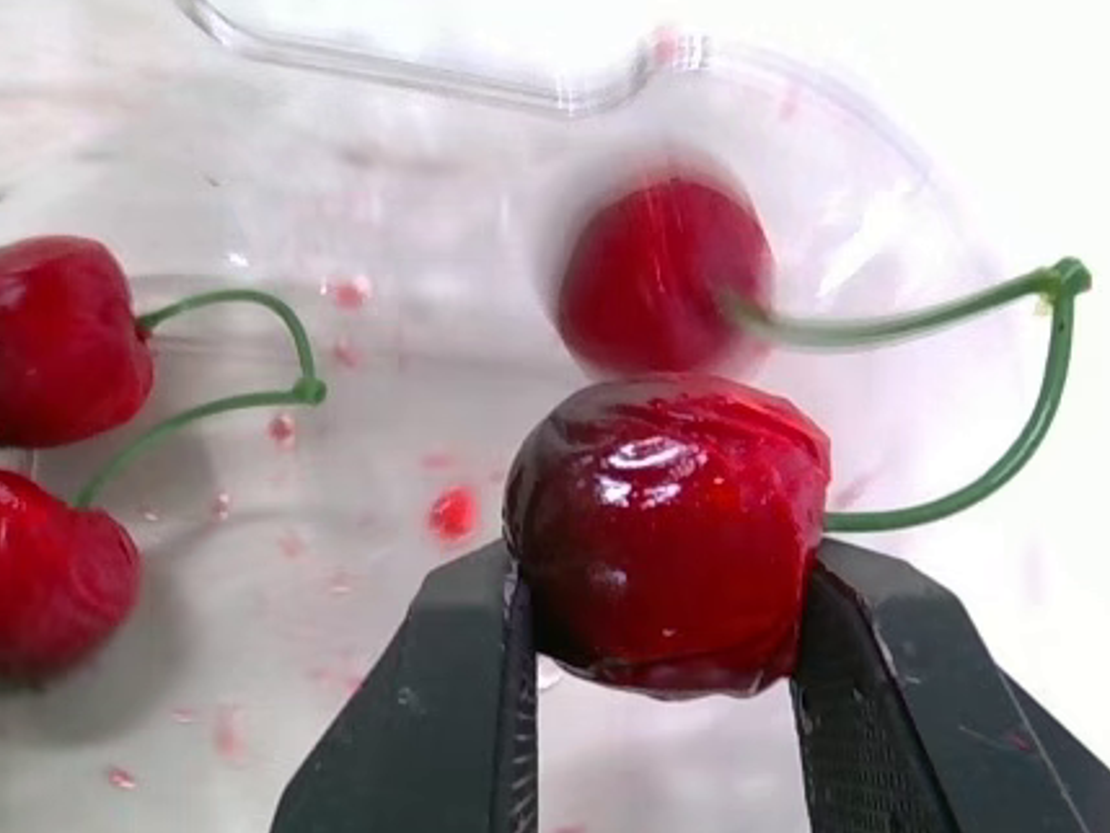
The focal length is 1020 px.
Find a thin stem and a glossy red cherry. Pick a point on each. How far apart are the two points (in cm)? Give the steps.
Thin stem: pixel (125, 456), depth ≈ 16.6 cm
Glossy red cherry: pixel (663, 495), depth ≈ 8.4 cm
Difference across the image ≈ 8.1 cm
Depth difference = 16.6 - 8.4 = 8.2 cm
Distance = sqrt(difference across the image^2 + depth difference^2) = sqrt(8.1^2 + 8.2^2) = 11.5 cm
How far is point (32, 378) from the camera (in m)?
0.145
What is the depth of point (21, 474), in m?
0.155
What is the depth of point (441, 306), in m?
0.183
